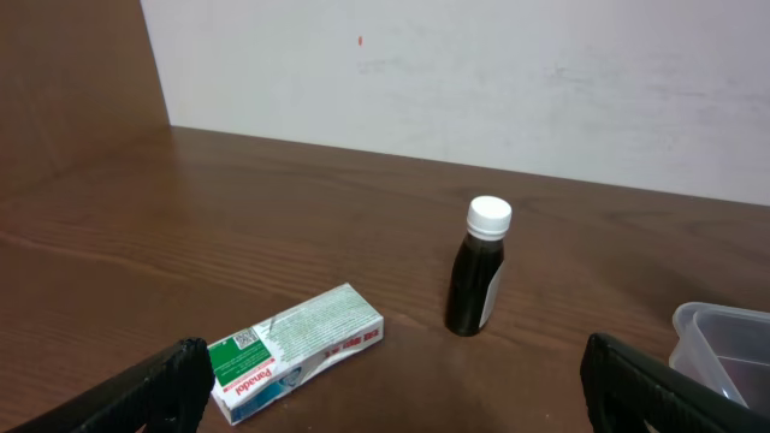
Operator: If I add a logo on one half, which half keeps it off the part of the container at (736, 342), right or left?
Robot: left
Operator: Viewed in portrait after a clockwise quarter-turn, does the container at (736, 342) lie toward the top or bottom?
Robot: bottom
